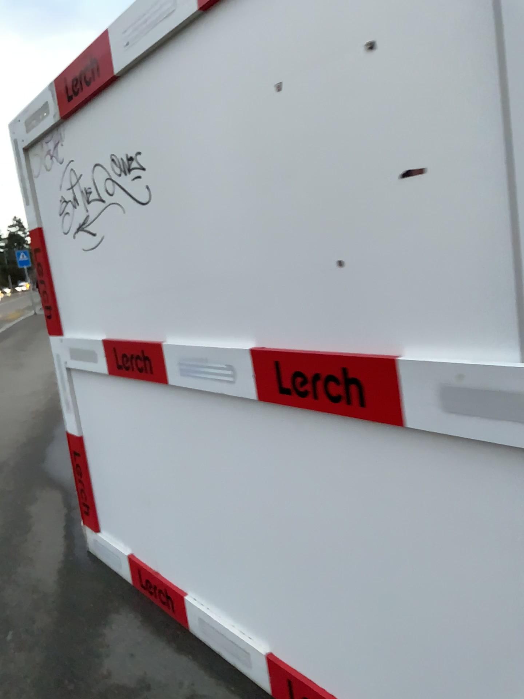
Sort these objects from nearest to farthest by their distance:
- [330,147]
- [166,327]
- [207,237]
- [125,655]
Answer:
[330,147]
[207,237]
[166,327]
[125,655]

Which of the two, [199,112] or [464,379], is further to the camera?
[199,112]

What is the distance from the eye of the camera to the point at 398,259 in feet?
3.76

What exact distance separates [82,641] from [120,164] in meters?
1.80

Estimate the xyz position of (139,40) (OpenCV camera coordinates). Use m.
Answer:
(-0.35, -0.86, 1.66)

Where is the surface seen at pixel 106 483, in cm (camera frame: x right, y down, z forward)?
(-73, 66, 274)

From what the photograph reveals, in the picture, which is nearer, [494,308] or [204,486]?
[494,308]

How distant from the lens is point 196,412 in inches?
75.5

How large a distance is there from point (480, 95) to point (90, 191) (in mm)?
1637

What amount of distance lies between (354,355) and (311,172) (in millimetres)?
414

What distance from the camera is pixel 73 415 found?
9.30ft

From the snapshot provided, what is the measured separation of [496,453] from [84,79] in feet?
5.93

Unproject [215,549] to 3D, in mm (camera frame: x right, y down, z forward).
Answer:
(-156, 713, 2010)

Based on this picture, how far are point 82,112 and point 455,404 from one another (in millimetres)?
1742

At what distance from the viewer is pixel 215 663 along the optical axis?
6.72ft

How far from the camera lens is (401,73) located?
1.06m

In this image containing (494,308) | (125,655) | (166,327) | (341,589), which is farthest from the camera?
(125,655)

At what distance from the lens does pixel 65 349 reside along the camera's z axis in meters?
2.75

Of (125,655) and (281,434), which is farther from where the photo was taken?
(125,655)

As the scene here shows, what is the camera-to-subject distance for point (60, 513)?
11.5 feet

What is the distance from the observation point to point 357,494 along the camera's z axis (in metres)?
1.38

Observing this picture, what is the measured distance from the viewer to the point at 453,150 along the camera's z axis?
3.32ft

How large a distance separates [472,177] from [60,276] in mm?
2135
